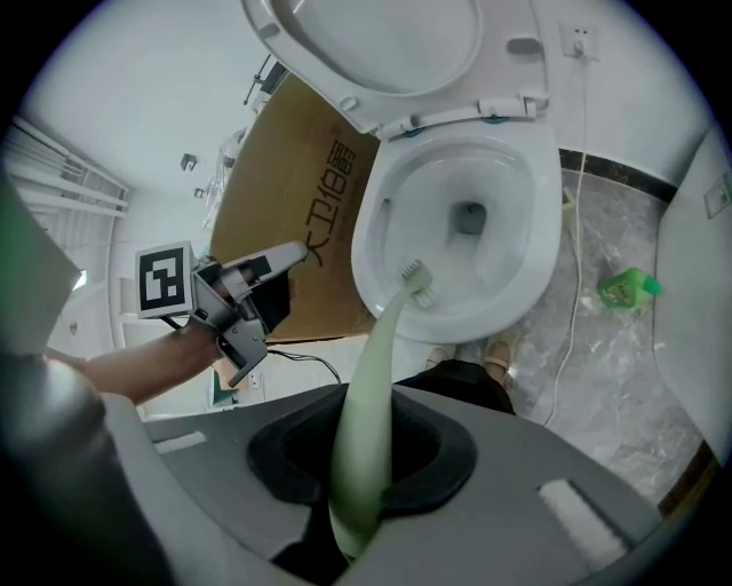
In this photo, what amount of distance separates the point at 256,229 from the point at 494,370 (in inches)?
27.68

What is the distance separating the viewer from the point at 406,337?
0.861 ft

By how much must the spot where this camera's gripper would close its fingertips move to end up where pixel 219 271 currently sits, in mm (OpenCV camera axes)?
(-134, -77, 29)

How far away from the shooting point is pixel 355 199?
1.494ft

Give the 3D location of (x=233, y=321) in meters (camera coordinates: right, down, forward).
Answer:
(-0.128, 0.024, 0.143)

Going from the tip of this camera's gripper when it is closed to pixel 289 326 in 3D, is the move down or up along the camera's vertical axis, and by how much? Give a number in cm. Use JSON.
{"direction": "down", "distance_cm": 2.8}

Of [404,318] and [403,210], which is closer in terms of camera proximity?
[404,318]

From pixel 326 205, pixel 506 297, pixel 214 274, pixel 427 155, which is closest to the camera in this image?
pixel 214 274

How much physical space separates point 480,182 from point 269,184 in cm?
44.9

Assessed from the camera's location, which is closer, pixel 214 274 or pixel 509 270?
pixel 214 274

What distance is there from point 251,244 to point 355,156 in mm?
365

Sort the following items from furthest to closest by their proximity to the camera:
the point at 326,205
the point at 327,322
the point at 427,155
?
1. the point at 327,322
2. the point at 326,205
3. the point at 427,155

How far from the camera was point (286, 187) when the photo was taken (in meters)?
0.326

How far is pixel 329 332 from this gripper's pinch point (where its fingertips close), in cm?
45.3

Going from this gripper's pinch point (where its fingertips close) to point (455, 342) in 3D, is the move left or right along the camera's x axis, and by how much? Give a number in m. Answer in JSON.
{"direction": "right", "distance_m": 0.127}

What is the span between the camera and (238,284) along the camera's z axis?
0.150 m

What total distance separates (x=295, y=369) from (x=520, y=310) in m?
1.409

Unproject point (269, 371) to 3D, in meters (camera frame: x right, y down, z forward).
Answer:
(-0.980, 0.756, 1.536)

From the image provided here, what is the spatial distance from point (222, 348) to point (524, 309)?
0.337m

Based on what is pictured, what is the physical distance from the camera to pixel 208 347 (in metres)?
0.139

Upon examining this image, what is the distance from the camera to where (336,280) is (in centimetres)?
50.0

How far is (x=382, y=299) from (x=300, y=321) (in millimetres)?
263

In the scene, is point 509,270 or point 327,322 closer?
point 509,270

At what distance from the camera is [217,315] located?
0.126m

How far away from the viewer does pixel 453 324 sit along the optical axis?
0.719 feet

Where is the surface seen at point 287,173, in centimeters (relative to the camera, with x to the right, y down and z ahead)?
(-17.4, -27.3, 31.6)

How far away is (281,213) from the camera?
34.0 cm
